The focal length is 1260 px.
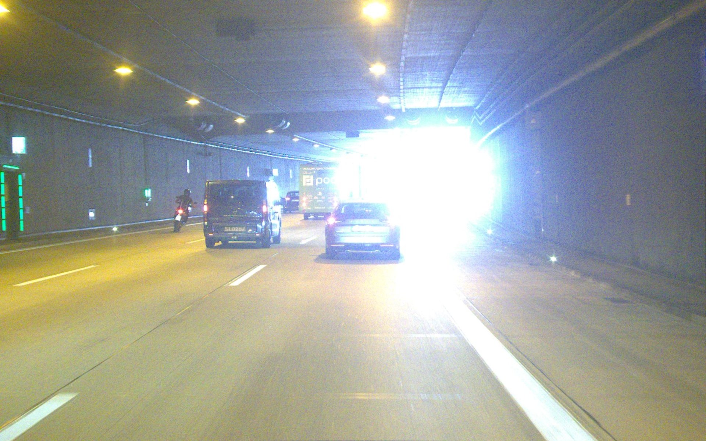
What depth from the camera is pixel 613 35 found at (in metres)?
23.0

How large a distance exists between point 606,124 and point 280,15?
7541mm

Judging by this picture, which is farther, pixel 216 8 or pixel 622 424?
pixel 216 8

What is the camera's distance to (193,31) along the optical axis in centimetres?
2663

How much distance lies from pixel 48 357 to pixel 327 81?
1145 inches

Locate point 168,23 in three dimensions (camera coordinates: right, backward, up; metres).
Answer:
(-3.66, -25.40, 3.86)

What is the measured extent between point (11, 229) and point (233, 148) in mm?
41935

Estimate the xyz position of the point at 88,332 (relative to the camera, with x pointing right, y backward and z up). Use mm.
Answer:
(-2918, -14021, -1283)

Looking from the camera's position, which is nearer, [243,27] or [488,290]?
[488,290]

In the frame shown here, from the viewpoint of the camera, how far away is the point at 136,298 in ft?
60.0

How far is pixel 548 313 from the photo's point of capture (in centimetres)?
1639

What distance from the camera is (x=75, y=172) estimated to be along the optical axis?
44992 mm

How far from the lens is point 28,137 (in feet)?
127

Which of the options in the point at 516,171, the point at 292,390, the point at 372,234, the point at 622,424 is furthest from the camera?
the point at 516,171

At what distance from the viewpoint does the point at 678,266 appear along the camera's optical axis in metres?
20.8

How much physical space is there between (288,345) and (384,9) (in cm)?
1145

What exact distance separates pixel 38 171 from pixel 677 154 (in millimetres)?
25244

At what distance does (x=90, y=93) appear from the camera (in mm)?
40907

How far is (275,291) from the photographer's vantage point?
64.2 ft

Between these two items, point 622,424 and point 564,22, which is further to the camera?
point 564,22

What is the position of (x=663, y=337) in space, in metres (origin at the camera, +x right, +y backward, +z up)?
(3.40, -13.70, -1.31)

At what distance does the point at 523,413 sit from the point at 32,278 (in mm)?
15631

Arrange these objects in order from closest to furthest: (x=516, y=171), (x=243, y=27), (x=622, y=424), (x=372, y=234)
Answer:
(x=622, y=424) < (x=243, y=27) < (x=372, y=234) < (x=516, y=171)
